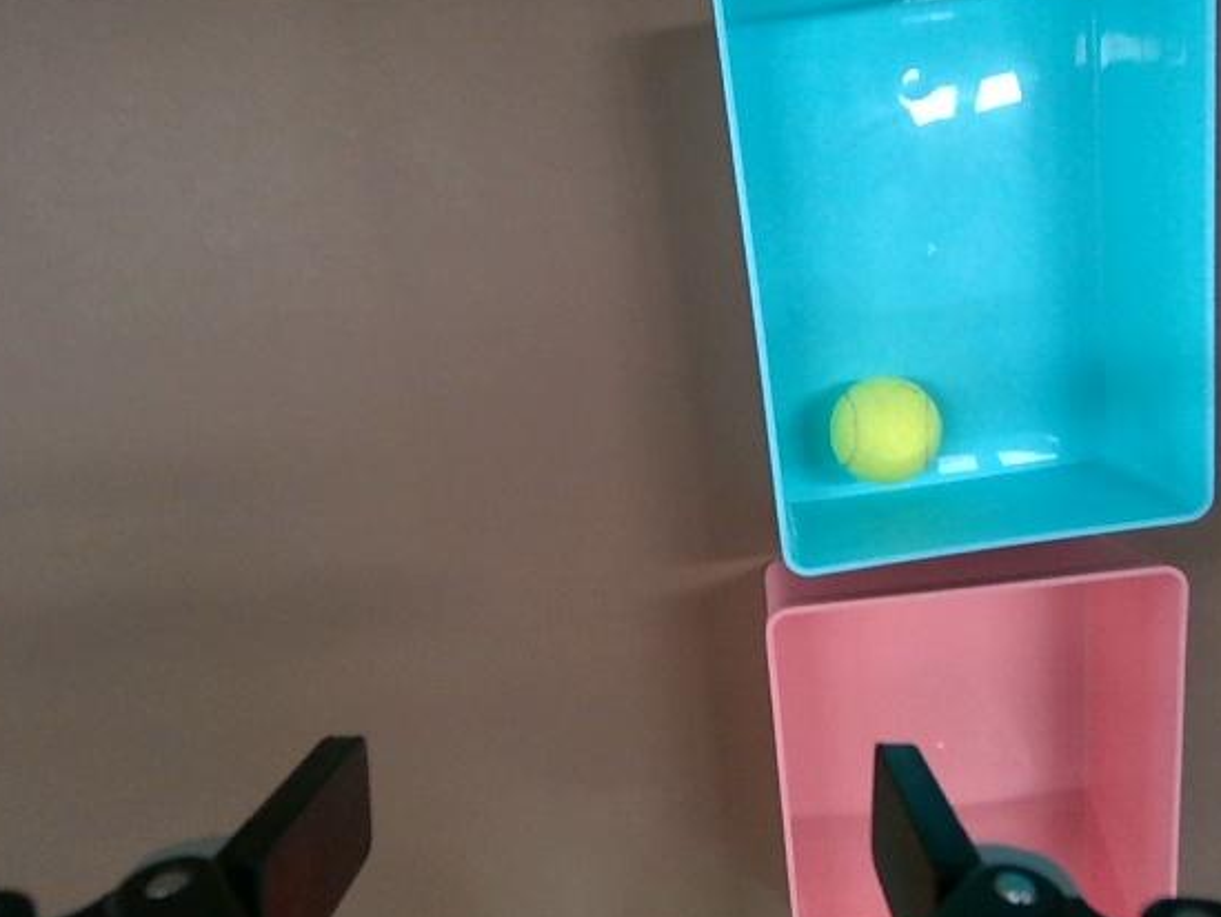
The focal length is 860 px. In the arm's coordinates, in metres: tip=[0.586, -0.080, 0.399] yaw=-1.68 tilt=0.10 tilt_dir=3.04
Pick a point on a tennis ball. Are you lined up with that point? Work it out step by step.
Tennis ball: at (884, 418)
Where the gripper would land: (661, 407)
Error right in the picture ~ 0.135 m
Error up in the picture ~ 0.000 m
Picture right, in the arm's axes = (cos(yaw), sin(yaw)) = (cos(-1.68), sin(-1.68)) = (-0.109, -0.994)
Picture up, in the arm's axes = (-sin(yaw), cos(yaw)) = (0.994, -0.109)
Move = error right * picture right + error up * picture up = 0.135 * (-0.109, -0.994) + 0.000 * (0.994, -0.109) = (-0.015, -0.134) m
Goal = tip + move = (0.586, -0.080) + (-0.015, -0.134) = (0.571, -0.214) m
Length of the move = sqrt((-0.015)**2 + (-0.134)**2) = 0.135 m
Lined up (within 0.02 m)? 0.135 >= 0.02, so no
